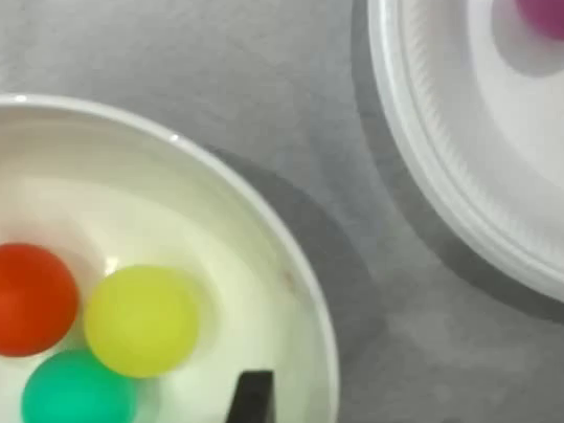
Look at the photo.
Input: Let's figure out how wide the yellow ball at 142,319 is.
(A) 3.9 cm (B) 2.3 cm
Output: (A) 3.9 cm
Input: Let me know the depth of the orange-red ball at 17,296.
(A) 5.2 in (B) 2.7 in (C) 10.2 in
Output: (C) 10.2 in
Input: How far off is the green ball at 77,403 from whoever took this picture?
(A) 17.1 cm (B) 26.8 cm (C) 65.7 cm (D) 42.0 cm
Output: (B) 26.8 cm
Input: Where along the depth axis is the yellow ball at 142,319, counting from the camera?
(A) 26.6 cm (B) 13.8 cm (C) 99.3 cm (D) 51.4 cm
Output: (A) 26.6 cm
